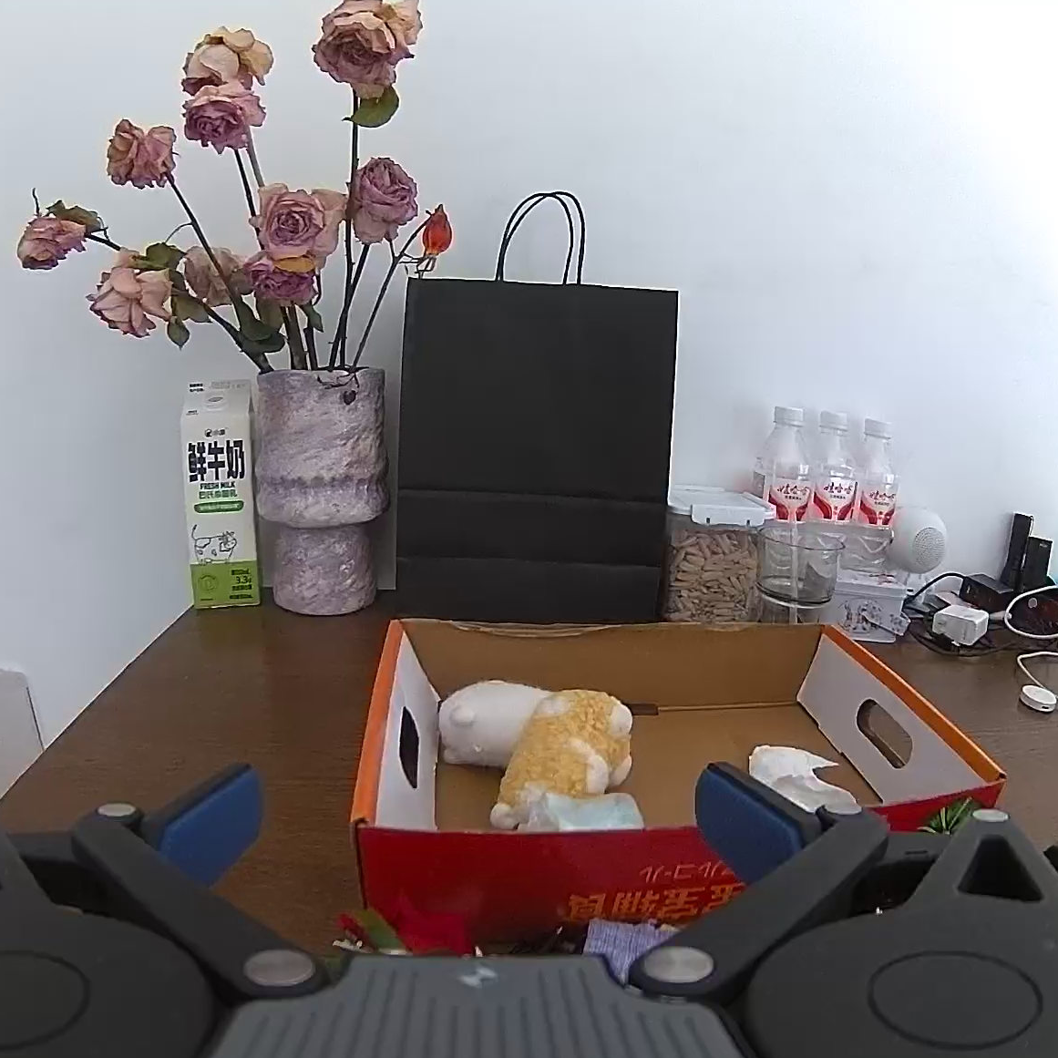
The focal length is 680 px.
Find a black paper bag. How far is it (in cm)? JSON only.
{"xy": [533, 392], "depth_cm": 60.4}
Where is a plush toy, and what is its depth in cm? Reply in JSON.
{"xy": [574, 749], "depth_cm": 34.9}
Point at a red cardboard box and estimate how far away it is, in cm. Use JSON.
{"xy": [705, 692], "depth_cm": 49.9}
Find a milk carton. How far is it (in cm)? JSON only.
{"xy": [220, 408], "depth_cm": 62.7}
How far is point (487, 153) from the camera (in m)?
0.621
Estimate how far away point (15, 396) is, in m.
0.705
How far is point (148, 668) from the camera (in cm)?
54.4
